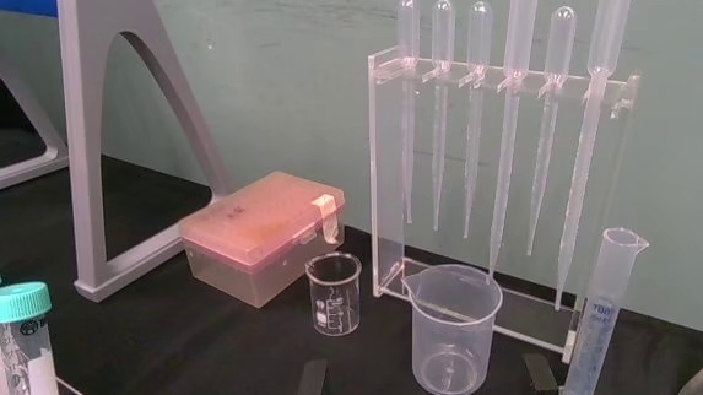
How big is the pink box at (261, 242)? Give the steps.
Actual size: about 13.9 cm
Opposite edges: (195, 276), (344, 200)
Size in pixels = sqrt((344 - 195)^2 + (276 - 200)^2) = 167 px
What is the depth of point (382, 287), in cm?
39.1
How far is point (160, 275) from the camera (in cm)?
41.1
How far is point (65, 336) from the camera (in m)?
0.350
